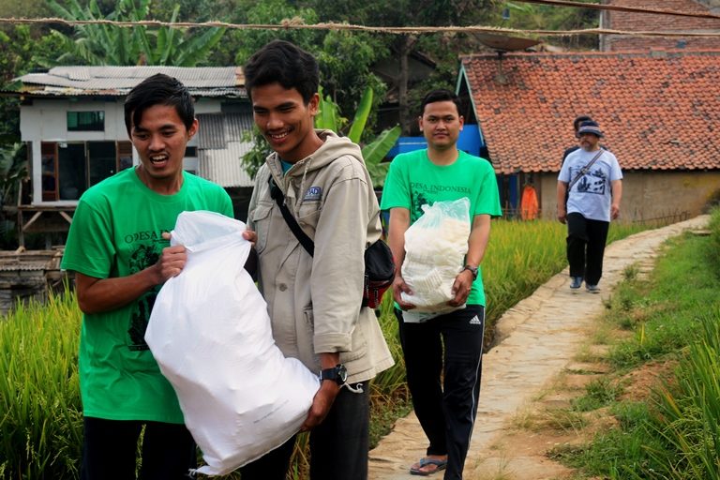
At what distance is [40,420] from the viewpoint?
3.69 meters

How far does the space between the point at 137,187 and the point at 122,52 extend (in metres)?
21.6

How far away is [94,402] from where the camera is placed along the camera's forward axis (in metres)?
2.54

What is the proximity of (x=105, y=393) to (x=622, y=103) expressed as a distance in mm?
20600

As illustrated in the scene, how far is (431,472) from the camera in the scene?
405 centimetres

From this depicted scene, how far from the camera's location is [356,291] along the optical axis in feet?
7.97

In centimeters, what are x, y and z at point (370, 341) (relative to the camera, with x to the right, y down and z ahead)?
(3, 27, 256)

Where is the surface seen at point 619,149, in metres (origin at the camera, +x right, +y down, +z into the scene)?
(5.47, -1.91, 20.28)

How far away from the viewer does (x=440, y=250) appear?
373 centimetres

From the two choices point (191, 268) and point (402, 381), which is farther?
point (402, 381)

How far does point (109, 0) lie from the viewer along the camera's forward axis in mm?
28344

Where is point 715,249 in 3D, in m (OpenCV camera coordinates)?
(3.81, 0.11, 10.30)

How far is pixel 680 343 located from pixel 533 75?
17.6m

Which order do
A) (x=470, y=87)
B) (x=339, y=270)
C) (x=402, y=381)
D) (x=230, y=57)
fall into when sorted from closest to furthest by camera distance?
(x=339, y=270)
(x=402, y=381)
(x=470, y=87)
(x=230, y=57)

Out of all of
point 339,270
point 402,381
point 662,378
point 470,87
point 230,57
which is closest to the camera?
point 339,270

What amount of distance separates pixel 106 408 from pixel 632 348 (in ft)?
13.1

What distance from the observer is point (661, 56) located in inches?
909

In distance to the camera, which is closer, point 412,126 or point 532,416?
point 532,416

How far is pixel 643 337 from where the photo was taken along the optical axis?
19.2ft

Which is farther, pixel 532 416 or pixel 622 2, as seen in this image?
pixel 622 2

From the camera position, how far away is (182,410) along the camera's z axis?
2430 millimetres

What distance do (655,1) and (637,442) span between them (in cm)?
2504

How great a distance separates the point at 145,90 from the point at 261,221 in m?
0.47
